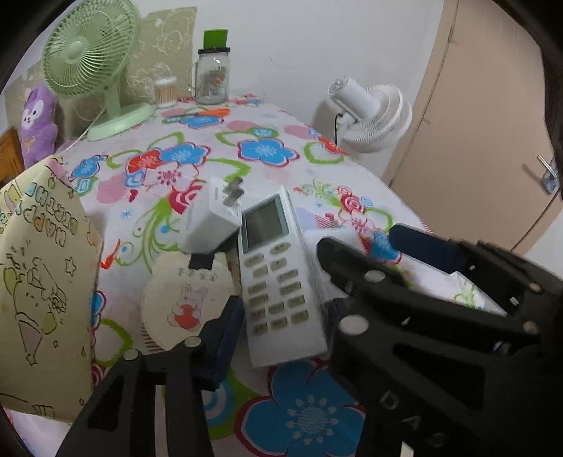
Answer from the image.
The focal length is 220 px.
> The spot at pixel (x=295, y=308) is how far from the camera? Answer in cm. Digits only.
10.6
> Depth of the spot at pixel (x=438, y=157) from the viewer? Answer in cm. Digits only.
80.6
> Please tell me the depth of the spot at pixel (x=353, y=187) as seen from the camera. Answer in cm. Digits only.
24.5
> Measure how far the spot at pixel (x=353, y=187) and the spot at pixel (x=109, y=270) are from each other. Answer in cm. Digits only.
26.8
